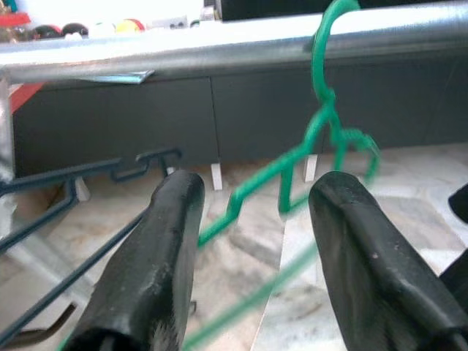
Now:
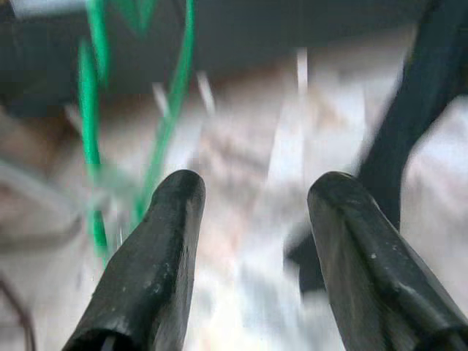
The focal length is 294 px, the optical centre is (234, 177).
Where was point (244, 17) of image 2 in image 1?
[275, 117]
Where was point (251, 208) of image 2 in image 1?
[264, 307]
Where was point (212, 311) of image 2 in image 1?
out of view
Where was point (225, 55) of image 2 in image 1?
[249, 146]
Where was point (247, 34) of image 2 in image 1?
[274, 131]
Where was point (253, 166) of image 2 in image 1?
[263, 258]
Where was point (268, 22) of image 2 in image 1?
[295, 125]
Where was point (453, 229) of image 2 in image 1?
out of view
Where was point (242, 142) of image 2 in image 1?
[250, 230]
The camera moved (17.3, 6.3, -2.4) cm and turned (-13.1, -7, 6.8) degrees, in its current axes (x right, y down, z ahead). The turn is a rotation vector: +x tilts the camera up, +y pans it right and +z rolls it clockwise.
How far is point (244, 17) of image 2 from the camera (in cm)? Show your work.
Match in image 1: (275, 117)
Lens distortion: small
Corrected for the turn = (275, 117) rotated by (13.1, 7, -6.8) degrees = (305, 32)
Parallax in x = 305 - 244 = 61 px
Pixels from centre = 305 - 234 = 71 px
Depth = (focal length * move right - pixels from centre * move ahead) / parallax = (294 * 17.3 - 71 * (-2.4)) / 61 = (5086.2 - (-170.4)) / 61 = 5256.6 / 61 = 86.2 cm
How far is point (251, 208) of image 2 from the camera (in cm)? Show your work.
Match in image 1: (264, 307)
Lens distortion: small
Corrected for the turn = (264, 307) rotated by (13.1, 7, -6.8) degrees = (308, 229)
Parallax in x = 308 - 251 = 57 px
Pixels from centre = 308 - 234 = 74 px
Depth = (focal length * move right - pixels from centre * move ahead) / parallax = (294 * 17.3 - 74 * (-2.4)) / 57 = (5086.2 - (-177.6)) / 57 = 5263.8 / 57 = 92.3 cm
